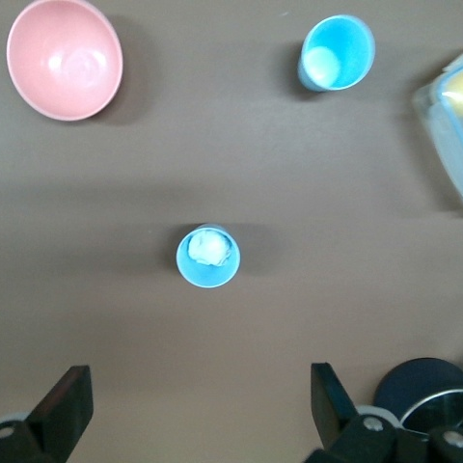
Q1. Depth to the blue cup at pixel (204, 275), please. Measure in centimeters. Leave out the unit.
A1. 51.1

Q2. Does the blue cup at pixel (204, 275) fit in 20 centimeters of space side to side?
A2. yep

